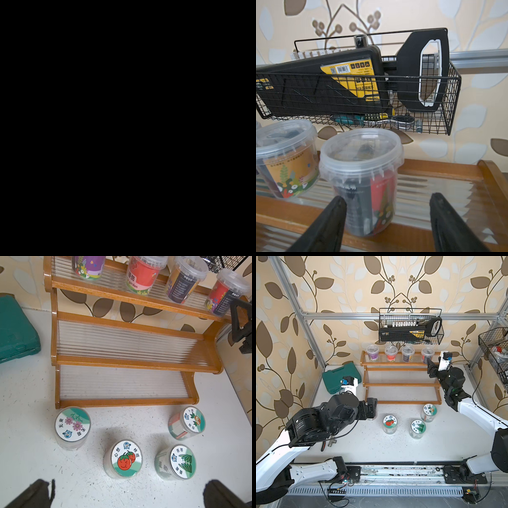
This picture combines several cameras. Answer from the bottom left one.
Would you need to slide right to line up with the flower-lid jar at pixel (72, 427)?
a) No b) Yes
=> a) No
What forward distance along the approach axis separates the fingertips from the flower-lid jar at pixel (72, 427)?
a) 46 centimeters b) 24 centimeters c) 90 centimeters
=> b) 24 centimeters
